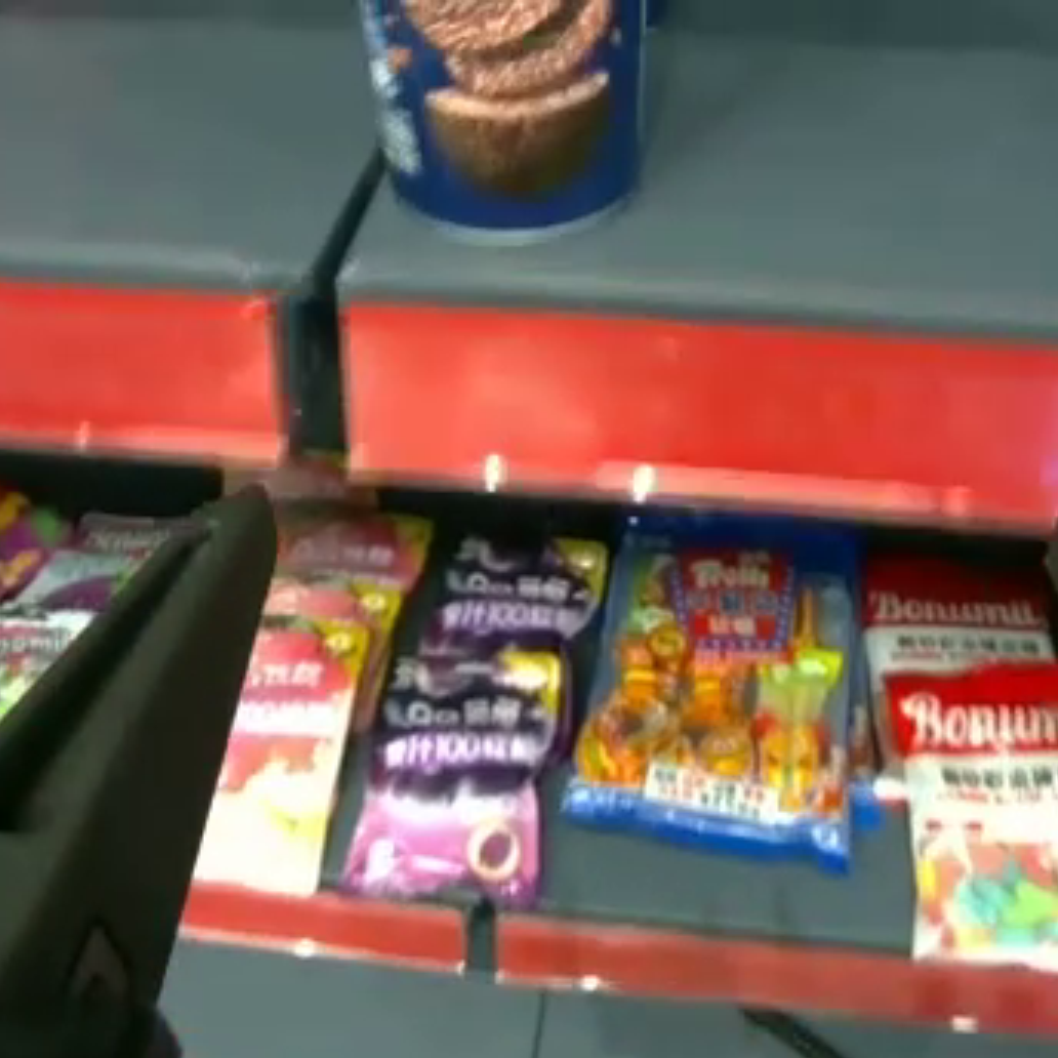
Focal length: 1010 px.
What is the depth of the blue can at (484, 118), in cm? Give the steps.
Physical size ≈ 6.2 cm
Endpoints: (379, 118), (641, 118)
Apparent size = 641 - 379 = 262 px
Depth = focal length * physical size / apparent size = 1010 * 6.2 / 262 = 23.9 cm
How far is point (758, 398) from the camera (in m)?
0.229
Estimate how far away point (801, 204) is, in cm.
25.3
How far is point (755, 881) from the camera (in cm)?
55.6
